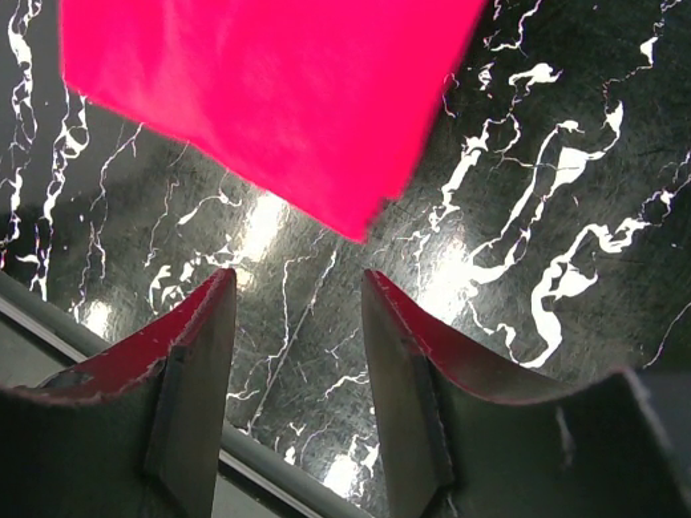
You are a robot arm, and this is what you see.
- forward fingertip travel left to the crimson cloth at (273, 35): 17.5cm.
- the crimson cloth lateral displacement from the gripper axis: Left 1.4cm.
